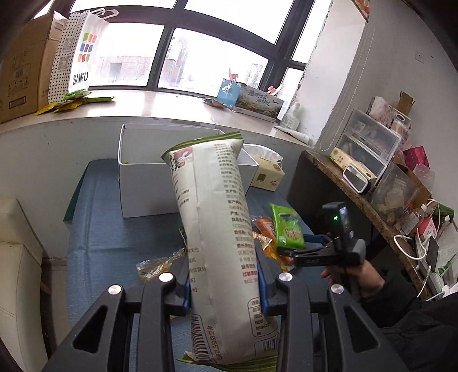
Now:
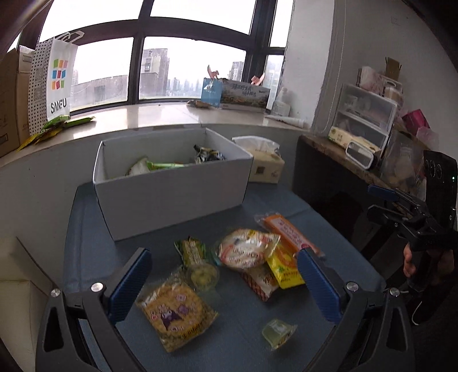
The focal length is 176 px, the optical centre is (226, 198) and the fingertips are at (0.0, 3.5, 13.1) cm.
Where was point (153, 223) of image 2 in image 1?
[162, 208]
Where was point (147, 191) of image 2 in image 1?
[165, 180]
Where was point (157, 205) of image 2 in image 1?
[170, 193]
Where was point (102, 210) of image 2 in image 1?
[120, 189]
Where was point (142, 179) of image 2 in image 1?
[163, 168]
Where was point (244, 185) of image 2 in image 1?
[245, 188]
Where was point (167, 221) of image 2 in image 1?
[175, 208]
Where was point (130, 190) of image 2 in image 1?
[151, 177]
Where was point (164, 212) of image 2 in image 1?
[174, 200]
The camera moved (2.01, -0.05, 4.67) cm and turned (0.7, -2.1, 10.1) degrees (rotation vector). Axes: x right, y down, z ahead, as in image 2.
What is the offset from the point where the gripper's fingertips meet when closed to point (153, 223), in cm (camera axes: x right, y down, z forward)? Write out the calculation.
Match in image 1: (162, 208)
Lens distortion: too large to triangulate
Depth ≈ 29.3 cm
Right of the camera ≈ -13.0 cm
Down from the camera ≈ 4.6 cm
Offset = (right, down, depth) - fingertips = (-13.0, 4.6, 29.3) - (0.0, 3.5, 13.1) = (-13.0, 1.1, 16.2) cm
Between the fingers? no
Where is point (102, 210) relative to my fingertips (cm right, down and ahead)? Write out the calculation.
Match in image 1: (120, 189)
Lens distortion: too large to triangulate
Depth ≈ 21.8 cm
Right of the camera ≈ -18.8 cm
Down from the camera ≈ 1.8 cm
Offset = (right, down, depth) - fingertips = (-18.8, 1.8, 21.8) - (0.0, 3.5, 13.1) = (-18.8, -1.7, 8.7) cm
Between the fingers? no
